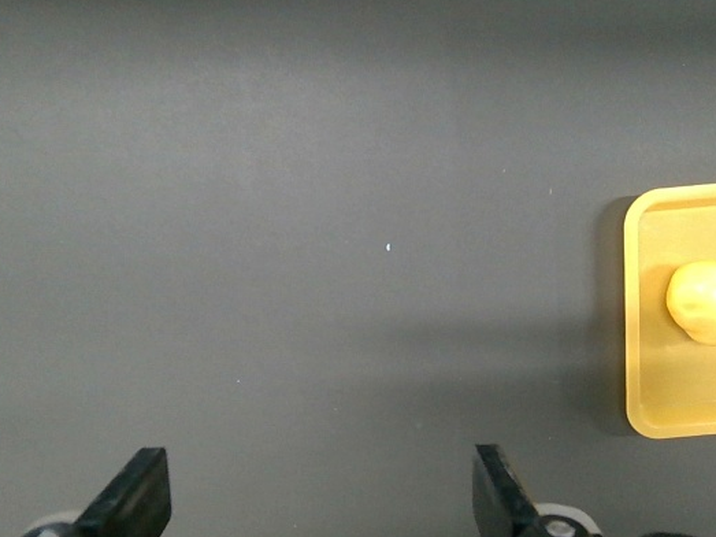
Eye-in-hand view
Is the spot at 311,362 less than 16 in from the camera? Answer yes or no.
no

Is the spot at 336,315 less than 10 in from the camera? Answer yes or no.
no

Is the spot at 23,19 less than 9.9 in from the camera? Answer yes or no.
no

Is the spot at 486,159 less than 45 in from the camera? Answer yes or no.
yes

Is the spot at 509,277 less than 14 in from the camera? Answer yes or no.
no

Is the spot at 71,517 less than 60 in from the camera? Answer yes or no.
yes

